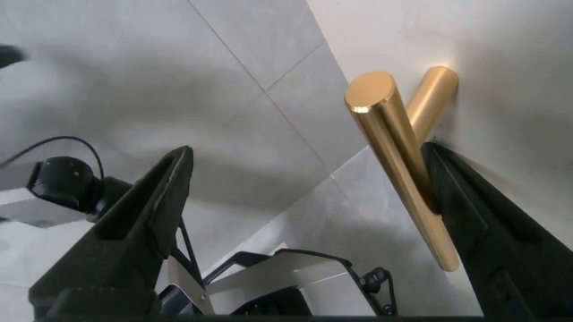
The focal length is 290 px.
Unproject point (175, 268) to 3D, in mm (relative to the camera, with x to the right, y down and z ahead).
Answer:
(-184, 182, 488)

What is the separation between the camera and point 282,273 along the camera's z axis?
65.5 cm

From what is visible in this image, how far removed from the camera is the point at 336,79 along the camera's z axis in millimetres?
693

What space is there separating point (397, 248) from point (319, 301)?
0.248 meters

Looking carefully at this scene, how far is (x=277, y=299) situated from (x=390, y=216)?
35.5 cm

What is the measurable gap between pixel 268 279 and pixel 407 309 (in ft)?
1.064

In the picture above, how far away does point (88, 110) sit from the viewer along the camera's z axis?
584 mm

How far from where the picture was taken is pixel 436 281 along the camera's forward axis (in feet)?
2.107

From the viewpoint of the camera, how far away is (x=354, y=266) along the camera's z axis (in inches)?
30.20

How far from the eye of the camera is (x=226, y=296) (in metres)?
0.643

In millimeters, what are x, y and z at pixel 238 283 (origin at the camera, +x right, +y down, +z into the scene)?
(-109, 290, 688)

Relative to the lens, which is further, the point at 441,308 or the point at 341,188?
the point at 341,188

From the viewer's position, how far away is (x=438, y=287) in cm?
63.5

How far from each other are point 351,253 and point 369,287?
0.603 feet

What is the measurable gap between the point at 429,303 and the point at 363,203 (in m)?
0.286

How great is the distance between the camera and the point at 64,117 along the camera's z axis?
0.583 m

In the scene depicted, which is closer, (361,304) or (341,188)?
(361,304)

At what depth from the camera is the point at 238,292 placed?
0.660m

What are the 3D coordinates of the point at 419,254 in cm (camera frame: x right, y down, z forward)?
(31.7, 22.2, 68.4)

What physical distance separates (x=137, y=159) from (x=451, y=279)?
76.0cm
